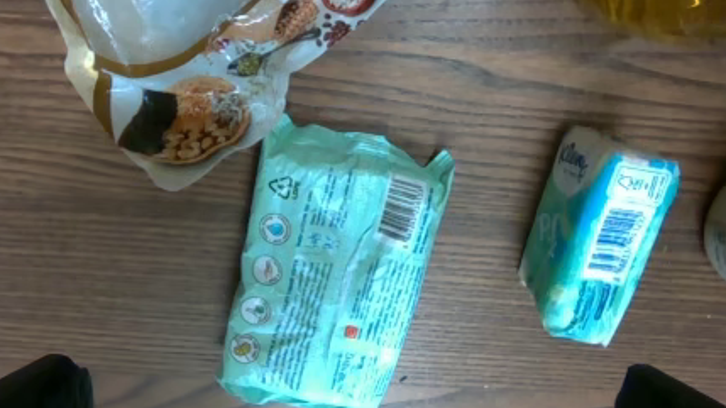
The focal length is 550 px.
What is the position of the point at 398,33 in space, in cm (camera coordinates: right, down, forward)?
(1.4, -6.8, 21.8)

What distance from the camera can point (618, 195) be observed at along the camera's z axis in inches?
7.51

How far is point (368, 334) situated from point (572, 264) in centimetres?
8.9

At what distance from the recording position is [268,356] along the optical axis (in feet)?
0.772

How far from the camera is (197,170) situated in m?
0.183

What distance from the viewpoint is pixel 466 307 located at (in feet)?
0.856

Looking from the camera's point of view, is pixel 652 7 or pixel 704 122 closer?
pixel 652 7

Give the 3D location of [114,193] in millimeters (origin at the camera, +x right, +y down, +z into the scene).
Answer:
(-108, -4, 235)

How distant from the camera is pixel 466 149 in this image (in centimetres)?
23.6

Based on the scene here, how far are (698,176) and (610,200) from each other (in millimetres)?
83

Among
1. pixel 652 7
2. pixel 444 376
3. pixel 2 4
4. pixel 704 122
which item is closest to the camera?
pixel 652 7

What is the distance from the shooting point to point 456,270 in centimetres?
25.4

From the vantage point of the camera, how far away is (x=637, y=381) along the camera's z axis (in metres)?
0.092

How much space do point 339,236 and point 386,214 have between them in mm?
21

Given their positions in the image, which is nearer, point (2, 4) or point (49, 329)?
point (2, 4)

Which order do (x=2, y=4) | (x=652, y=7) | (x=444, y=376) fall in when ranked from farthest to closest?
(x=444, y=376) → (x=2, y=4) → (x=652, y=7)

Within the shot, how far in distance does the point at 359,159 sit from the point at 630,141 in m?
0.118

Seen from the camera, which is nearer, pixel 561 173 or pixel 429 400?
pixel 561 173

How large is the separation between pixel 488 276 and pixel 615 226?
2.87 inches

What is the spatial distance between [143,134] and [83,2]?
4.6cm

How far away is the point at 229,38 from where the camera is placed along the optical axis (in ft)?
0.594

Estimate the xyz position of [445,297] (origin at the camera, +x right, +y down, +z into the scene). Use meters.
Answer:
(0.039, 0.043, 0.259)

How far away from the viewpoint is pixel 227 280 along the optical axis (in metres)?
0.251
